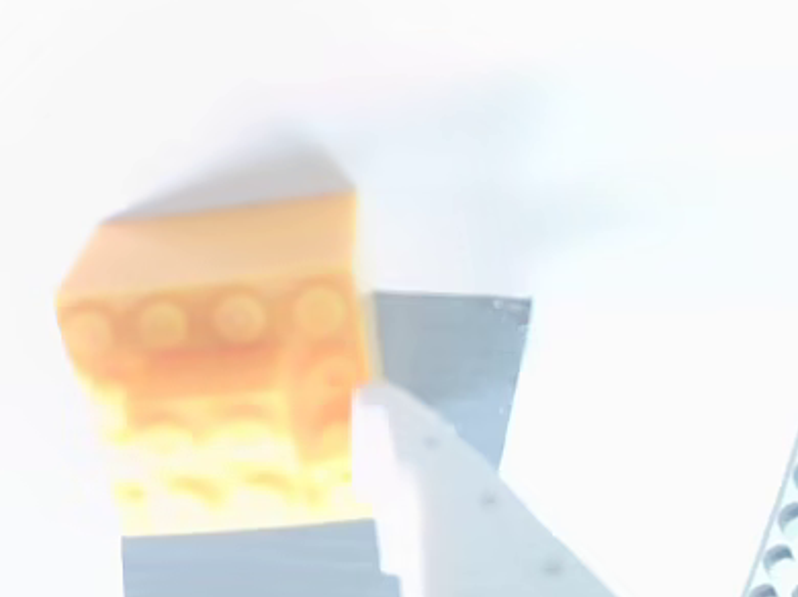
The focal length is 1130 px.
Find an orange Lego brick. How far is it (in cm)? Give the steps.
Position in the image: (213, 324)
Endpoints: (83, 381), (370, 354)
Size in pixels = sqrt((370 - 83)^2 + (381 - 354)^2) = 288 px
Real size: about 2.9 cm
Depth = focal length * real size / size in pixels = 1130 * 2.9 / 288 = 11.4 cm
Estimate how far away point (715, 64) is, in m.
0.119
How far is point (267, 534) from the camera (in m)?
0.151
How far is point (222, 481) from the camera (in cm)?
11.3
